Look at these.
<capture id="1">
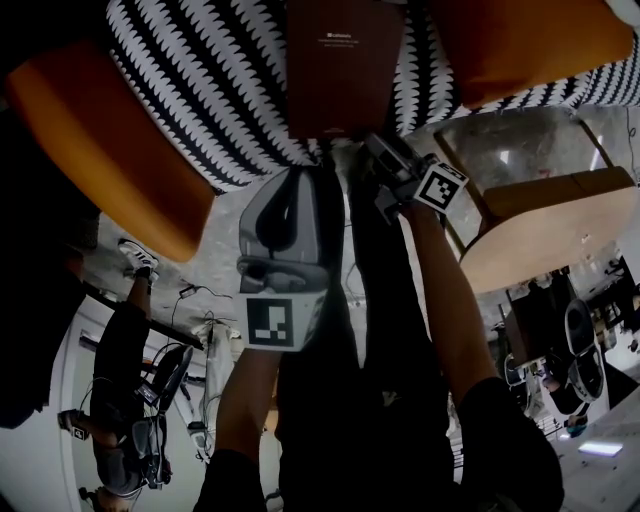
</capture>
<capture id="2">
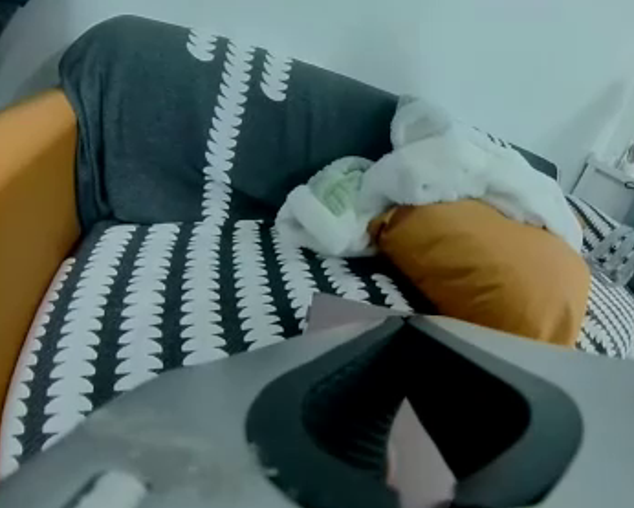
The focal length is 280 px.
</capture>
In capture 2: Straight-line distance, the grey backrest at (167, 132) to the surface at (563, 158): 140 cm.
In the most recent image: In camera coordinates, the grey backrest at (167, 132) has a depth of 39 cm.
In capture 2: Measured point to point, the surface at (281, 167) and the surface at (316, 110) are 12 cm apart.
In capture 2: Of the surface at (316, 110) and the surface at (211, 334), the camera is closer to the surface at (211, 334).
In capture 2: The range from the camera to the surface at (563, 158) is 86 cm.
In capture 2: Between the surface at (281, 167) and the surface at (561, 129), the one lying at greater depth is the surface at (561, 129).
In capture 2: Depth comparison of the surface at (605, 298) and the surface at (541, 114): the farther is the surface at (541, 114).
